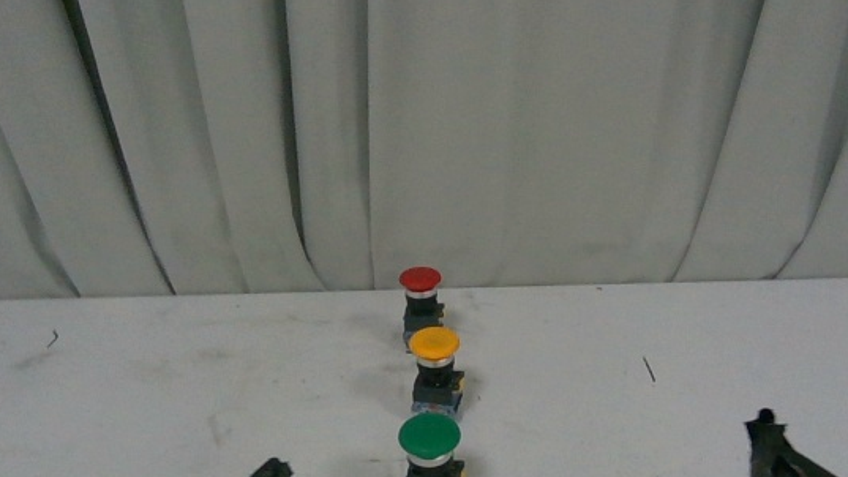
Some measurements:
Q1. Q: how far are the fingertips from the green button at pixel <428, 435>?
A) 6 cm
B) 14 cm
C) 62 cm
D) 29 cm
A1. D

Q2. Along the direction of approach, how far does the yellow button at pixel <435, 343> lie ahead of the tips?
A) 15 cm
B) 22 cm
C) 50 cm
D) 33 cm
A2. D

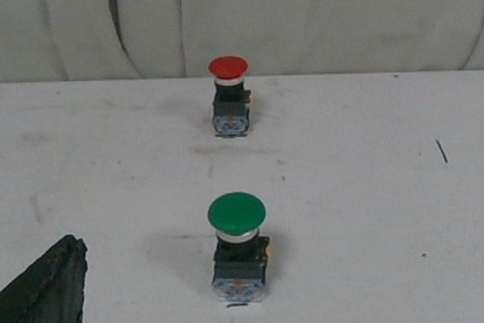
Q3. Q: how far are the fingertips from the green button at pixel <238, 213>?
A) 42 cm
B) 20 cm
C) 14 cm
D) 29 cm
A3. D

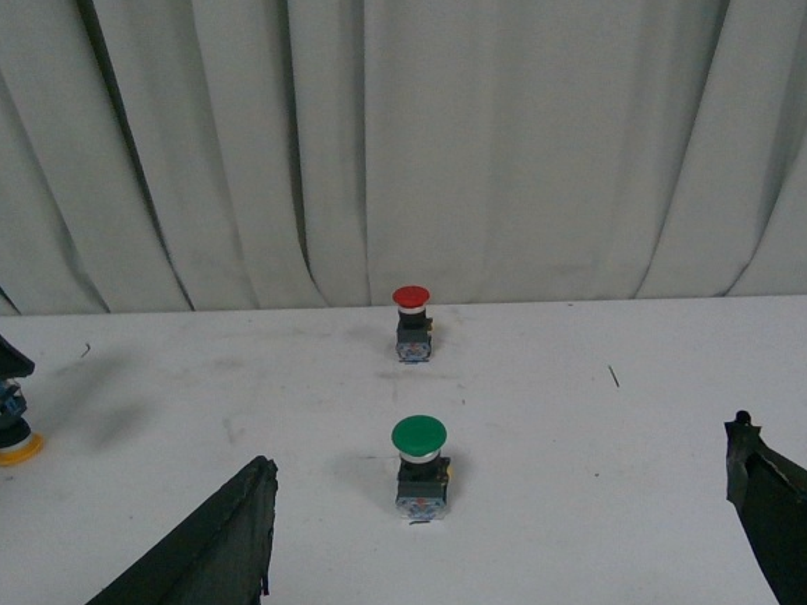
Q4. Q: how far are the fingertips from the green button at pixel <420, 435>?
A) 14 cm
B) 29 cm
A4. B

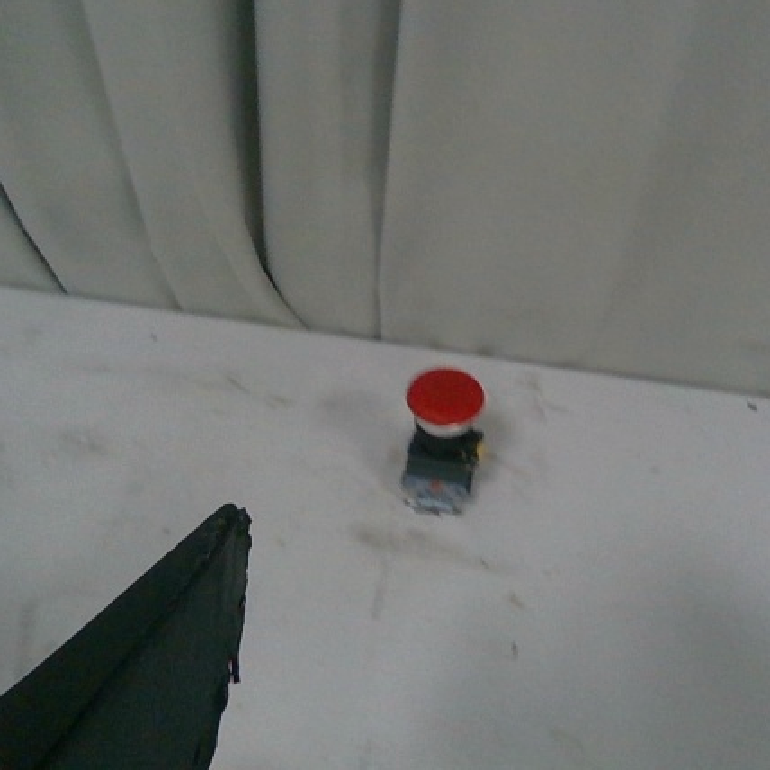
Q5. Q: how far are the fingertips from the red-capped button at pixel <443, 396>?
A) 62 cm
B) 25 cm
C) 40 cm
D) 16 cm
A5. B

